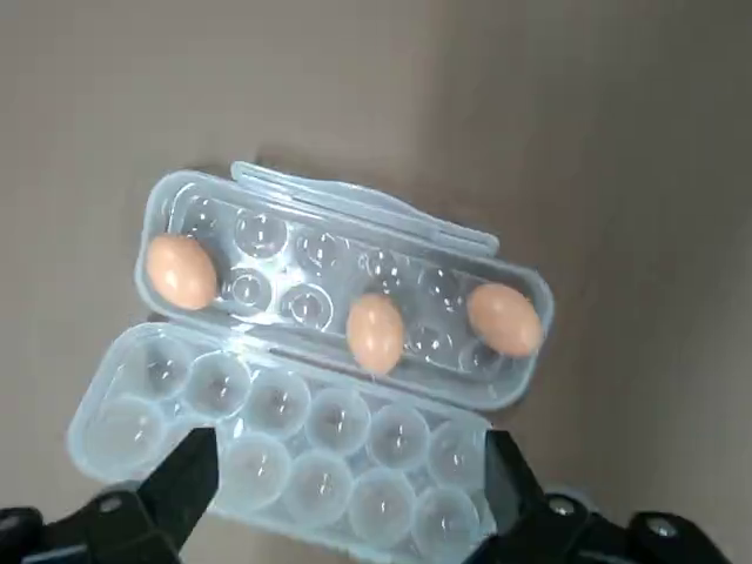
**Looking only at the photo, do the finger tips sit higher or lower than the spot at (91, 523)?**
higher

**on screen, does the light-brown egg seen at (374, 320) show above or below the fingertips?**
above

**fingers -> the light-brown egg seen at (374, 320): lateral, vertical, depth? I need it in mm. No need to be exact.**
right: 3mm, up: 7mm, forward: 167mm

